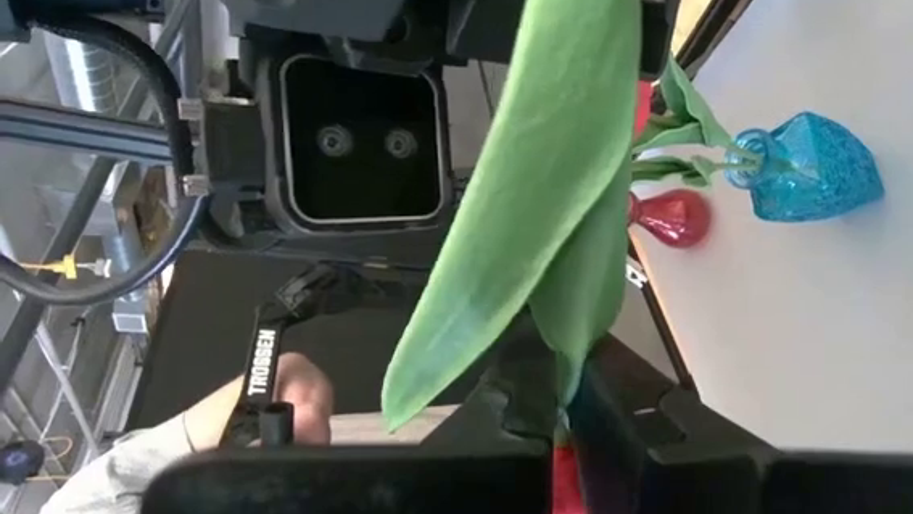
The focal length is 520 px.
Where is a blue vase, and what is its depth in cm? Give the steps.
Location: (813, 179)
Edges: (786, 123), (816, 220)
Size in the image = sqrt((816 - 786)^2 + (220 - 123)^2) = 102 px
True size ≈ 7.8 cm
Distance from the camera = focal length * true size / size in the image = 520 * 7.8 / 102 = 39.8 cm
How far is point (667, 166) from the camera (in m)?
0.291
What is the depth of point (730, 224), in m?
0.557
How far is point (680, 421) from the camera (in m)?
0.063
